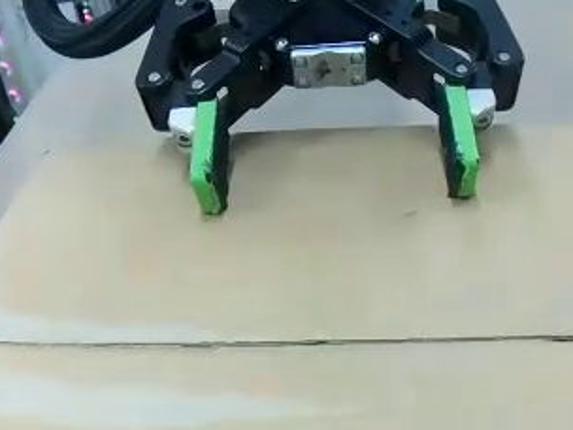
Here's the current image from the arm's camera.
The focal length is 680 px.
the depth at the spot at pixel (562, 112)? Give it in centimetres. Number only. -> 48.0
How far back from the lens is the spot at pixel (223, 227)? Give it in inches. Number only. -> 9.6
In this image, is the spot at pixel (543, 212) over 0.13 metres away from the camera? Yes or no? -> yes
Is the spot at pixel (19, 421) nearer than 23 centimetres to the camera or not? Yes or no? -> yes
